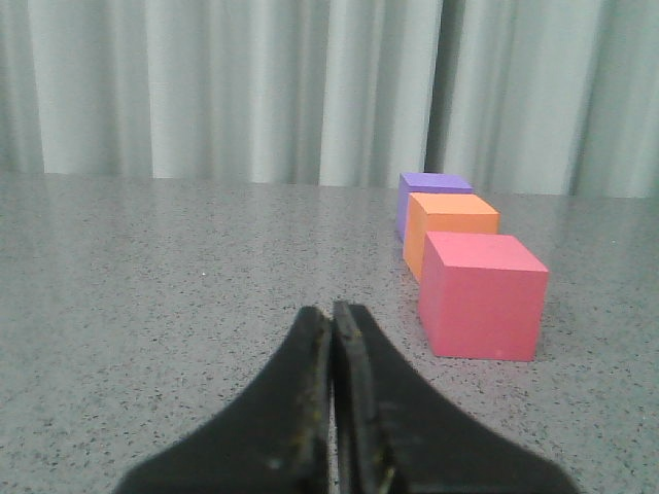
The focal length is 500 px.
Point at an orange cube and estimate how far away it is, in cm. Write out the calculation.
Location: (465, 213)
Opposite edges: (403, 244), (479, 197)
Size in pixels = √((479 - 403)² + (244 - 197)²) = 89 px
Physical size ≈ 7.5 cm
Depth = focal length · physical size / size in pixels = 500 · 7.5 / 89 = 42.1 cm
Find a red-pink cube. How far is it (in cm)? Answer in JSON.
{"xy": [484, 283], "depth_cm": 29.1}
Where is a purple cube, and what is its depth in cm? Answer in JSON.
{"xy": [413, 182], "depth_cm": 48.8}
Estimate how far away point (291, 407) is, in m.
0.075
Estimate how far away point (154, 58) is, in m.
0.648
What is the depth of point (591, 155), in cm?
76.0
